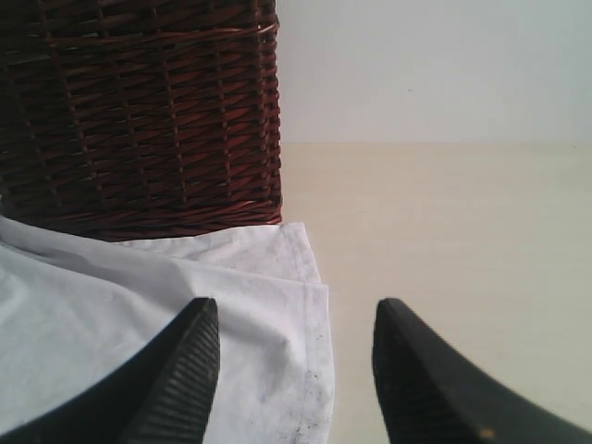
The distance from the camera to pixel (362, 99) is 649 millimeters.
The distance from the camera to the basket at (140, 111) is 408 millimeters.
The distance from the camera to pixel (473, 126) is 656 millimeters.
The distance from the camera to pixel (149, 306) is 395 millimeters.
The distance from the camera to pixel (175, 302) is 398 millimeters.
